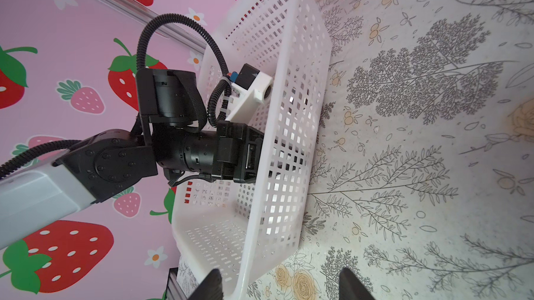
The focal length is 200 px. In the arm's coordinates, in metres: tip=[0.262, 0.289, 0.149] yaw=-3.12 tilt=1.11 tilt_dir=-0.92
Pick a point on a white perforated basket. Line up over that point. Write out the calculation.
White perforated basket: at (213, 234)
Spot straight below the gripper: (393, 262)
Error right in the picture ~ -0.247 m
Error up in the picture ~ 0.030 m
Picture right, in the arm's axes = (cos(yaw), sin(yaw)) = (cos(-3.12), sin(-3.12)) = (-1.000, -0.022)
Picture up, in the arm's axes = (-sin(yaw), cos(yaw)) = (0.022, -1.000)
Move = error right * picture right + error up * picture up = -0.247 * (-1.000, -0.022) + 0.030 * (0.022, -1.000) = (0.248, -0.025) m
Target = tip + move = (0.262, 0.289) + (0.248, -0.025) = (0.510, 0.264) m
Distance to move = sqrt(0.248**2 + (-0.025)**2) = 0.249 m
Already lined up (within 0.02 m)? 0.249 >= 0.02, so no
